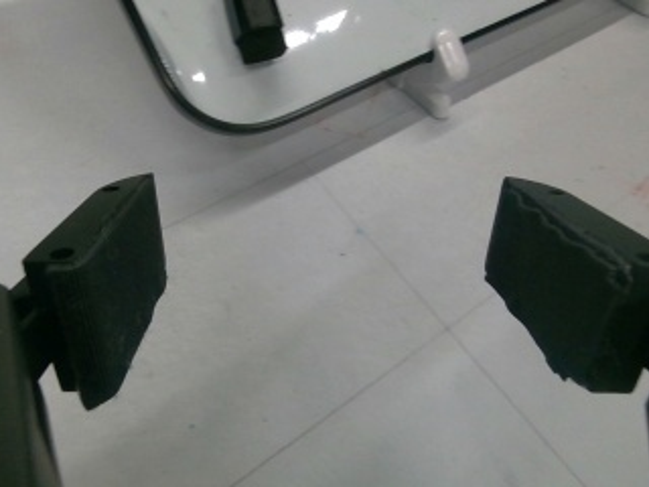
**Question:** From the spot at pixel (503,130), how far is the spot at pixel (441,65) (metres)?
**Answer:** 0.048 m

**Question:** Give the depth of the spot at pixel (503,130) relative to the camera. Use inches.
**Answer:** 8.5 in

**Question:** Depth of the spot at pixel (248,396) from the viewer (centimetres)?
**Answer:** 14.1 cm

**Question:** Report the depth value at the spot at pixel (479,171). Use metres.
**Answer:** 0.202 m

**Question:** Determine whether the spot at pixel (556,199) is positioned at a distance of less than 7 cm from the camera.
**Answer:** nope

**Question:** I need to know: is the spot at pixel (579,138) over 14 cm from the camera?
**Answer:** yep

